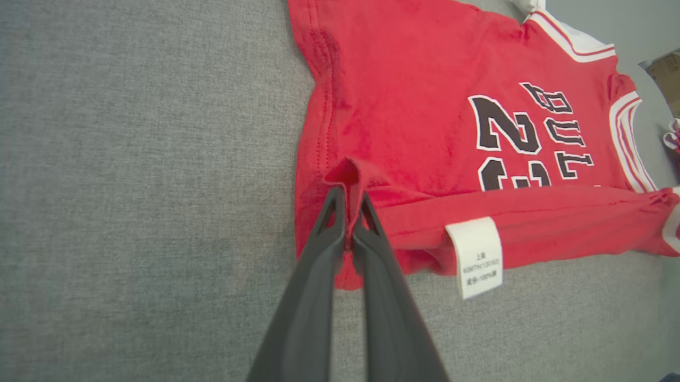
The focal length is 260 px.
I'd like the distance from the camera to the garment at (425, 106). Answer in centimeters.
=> 18.5 centimeters.
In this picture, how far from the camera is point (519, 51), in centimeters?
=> 23.7 centimeters.
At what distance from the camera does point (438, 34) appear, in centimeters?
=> 20.7 centimeters.
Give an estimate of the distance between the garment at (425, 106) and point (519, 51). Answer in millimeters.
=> 138 millimeters.
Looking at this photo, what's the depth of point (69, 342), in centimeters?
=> 9.6 centimeters.
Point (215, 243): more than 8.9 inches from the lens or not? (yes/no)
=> No.
